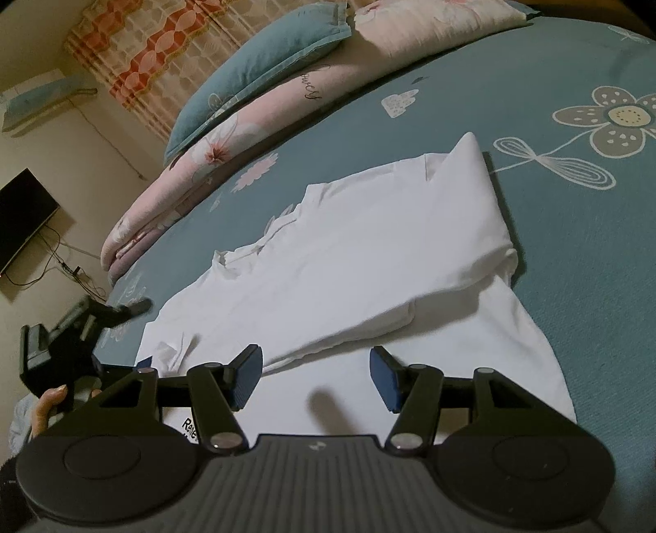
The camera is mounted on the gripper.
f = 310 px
[INFO] measured depth of the surface at <293, 194>: 42 cm.
[INFO] more remote of the surface at <395, 191> and the surface at <200, 410>: The surface at <395, 191>.
[INFO] estimated depth of the surface at <130, 110>: 199 cm.
[INFO] nearest pick (the surface at <91, 113>, the surface at <513, 319>): The surface at <513, 319>.
[INFO] range to the surface at <334, 172>: 38 cm.
[INFO] 3D distance between the surface at <395, 191> and the surface at <293, 194>: 20 cm.
